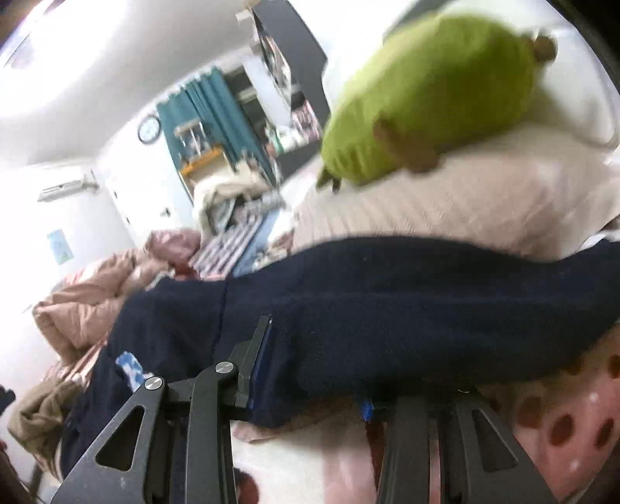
Of the two, the spot at [125, 239] and the spot at [346, 366], which one is farther back? spot at [125, 239]
Let me know the depth of the spot at [357, 111]. I need it in meters. 0.23
Give me the range from the camera to the spot at [249, 65]. I need it in meters. 2.32
